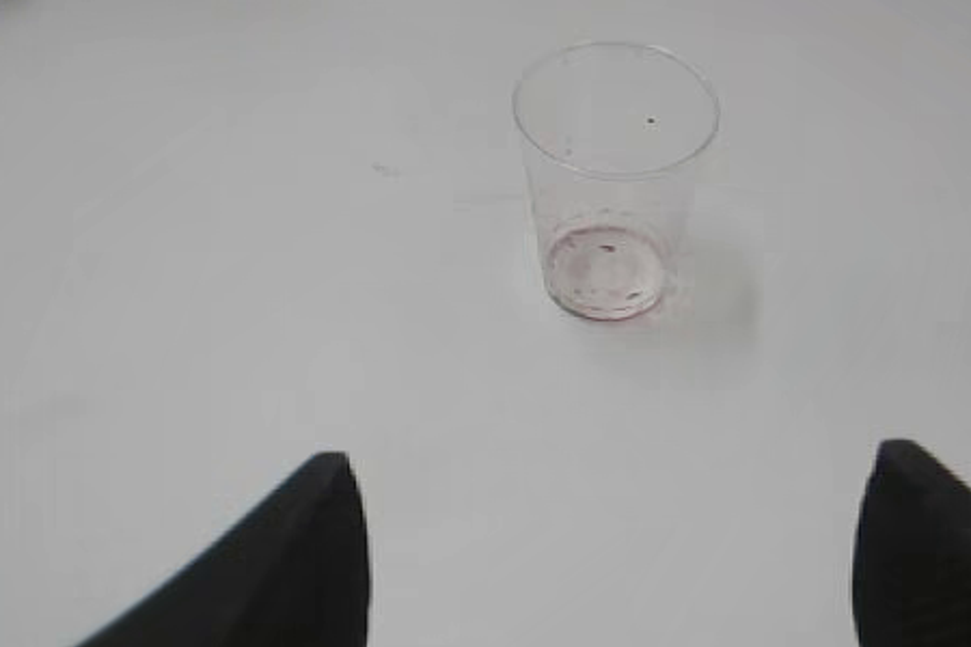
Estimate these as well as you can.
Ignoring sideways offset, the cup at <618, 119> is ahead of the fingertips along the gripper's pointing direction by 31.5 cm.
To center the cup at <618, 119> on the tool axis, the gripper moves 0.5 cm right and 2.9 cm down.
